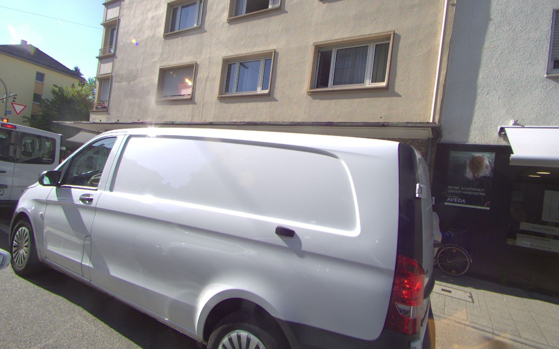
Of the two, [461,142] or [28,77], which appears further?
[28,77]

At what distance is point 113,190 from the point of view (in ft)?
8.99

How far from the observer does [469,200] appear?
20.5 ft

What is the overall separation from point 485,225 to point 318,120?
4775mm

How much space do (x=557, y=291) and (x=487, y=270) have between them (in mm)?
1102

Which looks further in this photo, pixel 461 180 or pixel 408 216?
pixel 461 180

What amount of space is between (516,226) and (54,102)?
144 feet

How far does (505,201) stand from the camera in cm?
601

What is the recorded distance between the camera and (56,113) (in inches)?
1571

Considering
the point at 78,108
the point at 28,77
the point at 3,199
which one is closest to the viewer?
the point at 3,199

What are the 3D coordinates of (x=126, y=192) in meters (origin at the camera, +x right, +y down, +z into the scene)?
(-1.42, 0.09, 2.64)

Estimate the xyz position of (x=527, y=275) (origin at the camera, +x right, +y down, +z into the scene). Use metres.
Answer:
(4.90, 1.79, 5.71)

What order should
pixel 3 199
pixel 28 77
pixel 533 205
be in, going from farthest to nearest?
1. pixel 28 77
2. pixel 533 205
3. pixel 3 199

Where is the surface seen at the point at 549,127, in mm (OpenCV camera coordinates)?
(5219, -1021, 5581)

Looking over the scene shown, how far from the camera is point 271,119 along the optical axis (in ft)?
30.4

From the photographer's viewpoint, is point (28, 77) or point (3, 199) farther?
point (28, 77)

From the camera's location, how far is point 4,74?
115 feet

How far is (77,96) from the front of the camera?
120 ft

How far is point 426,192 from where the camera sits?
4.71ft

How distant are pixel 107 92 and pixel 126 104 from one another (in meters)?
2.48

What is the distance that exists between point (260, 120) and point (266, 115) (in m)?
0.25

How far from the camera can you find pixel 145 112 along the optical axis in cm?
1277

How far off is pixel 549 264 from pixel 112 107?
16831 mm
